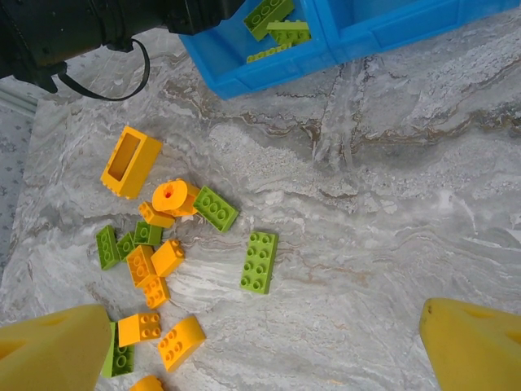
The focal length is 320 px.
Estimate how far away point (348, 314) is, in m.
0.290
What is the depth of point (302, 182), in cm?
34.9
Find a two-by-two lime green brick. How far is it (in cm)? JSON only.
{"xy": [215, 208], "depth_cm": 39.4}
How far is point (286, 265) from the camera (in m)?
0.334
